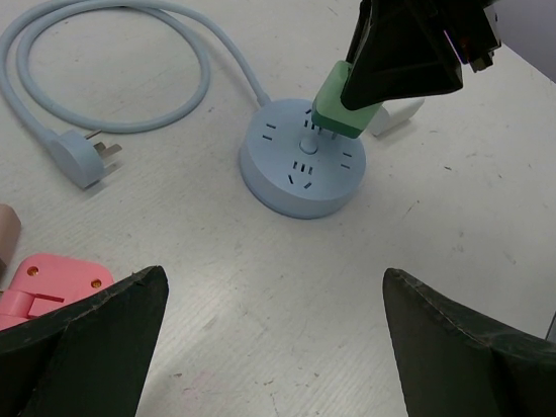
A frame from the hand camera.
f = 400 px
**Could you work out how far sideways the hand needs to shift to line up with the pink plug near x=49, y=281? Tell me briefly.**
For the pink plug near x=49, y=281: 0.135 m left.

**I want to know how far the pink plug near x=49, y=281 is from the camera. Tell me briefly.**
Estimated at 0.231 m.

